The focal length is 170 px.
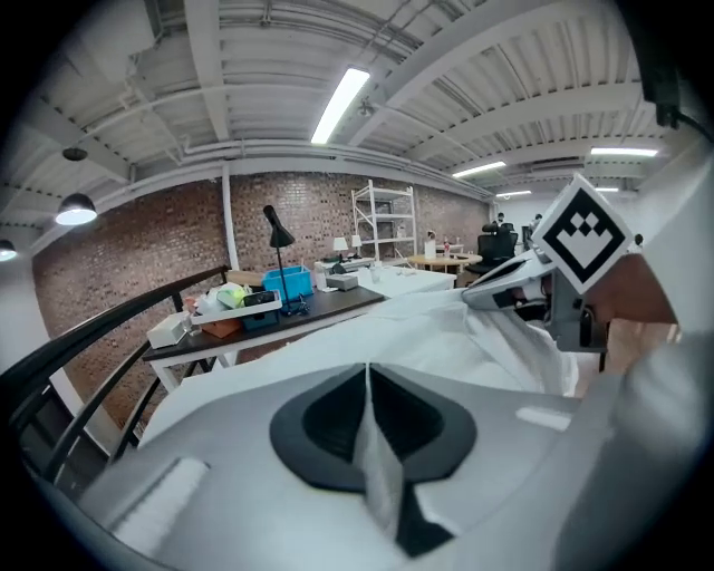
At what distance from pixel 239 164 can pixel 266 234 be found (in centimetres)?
124.1

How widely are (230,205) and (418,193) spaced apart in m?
3.929

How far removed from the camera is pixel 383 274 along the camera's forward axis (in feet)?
4.383

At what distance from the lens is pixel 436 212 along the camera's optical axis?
4.139 metres

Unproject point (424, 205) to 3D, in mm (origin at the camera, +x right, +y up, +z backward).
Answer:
(1572, 1900, -3888)

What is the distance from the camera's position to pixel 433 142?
2.554 m

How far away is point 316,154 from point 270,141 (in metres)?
0.766

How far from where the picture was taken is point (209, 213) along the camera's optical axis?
1.939m

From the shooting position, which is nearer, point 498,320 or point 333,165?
point 498,320

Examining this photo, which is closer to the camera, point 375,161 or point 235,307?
point 235,307

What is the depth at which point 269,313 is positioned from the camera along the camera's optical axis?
2.121ft

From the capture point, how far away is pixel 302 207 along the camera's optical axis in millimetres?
2625

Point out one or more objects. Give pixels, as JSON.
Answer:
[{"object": "blue bin", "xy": [288, 281]}]

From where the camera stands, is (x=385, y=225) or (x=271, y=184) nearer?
(x=271, y=184)

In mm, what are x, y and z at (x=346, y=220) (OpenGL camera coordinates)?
(-282, 1138, -3025)

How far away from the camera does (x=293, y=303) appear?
2.879 feet

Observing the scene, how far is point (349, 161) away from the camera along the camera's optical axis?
2.830 m

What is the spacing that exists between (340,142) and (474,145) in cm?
277.7
